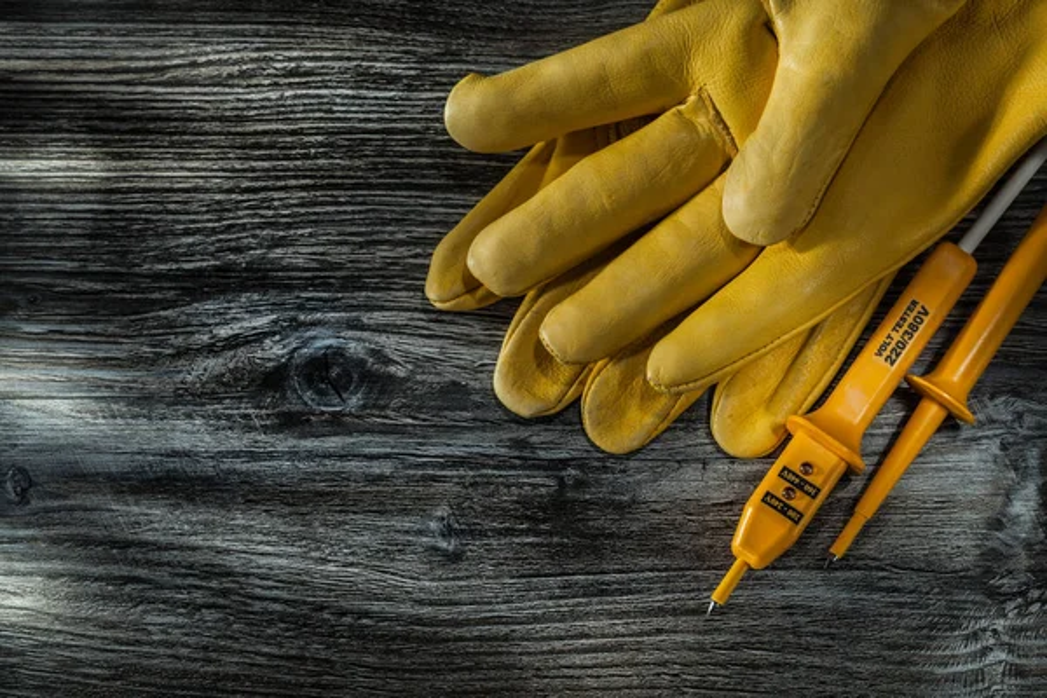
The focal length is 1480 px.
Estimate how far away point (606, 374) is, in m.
0.461
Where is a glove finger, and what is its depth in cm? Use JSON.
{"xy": [601, 201], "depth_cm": 43.7}
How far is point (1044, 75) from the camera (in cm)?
42.5
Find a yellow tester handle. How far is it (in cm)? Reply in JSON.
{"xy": [845, 417], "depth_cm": 45.5}
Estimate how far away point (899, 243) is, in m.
0.434
